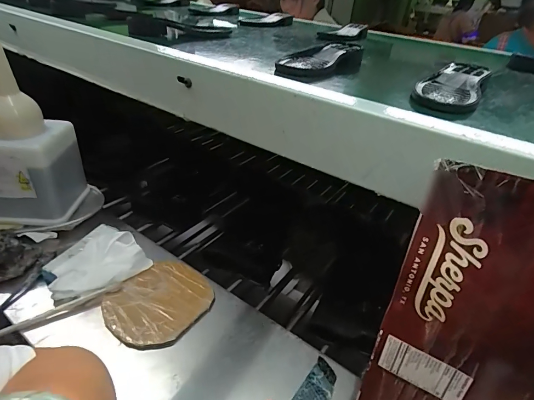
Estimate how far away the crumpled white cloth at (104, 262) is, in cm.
55.3
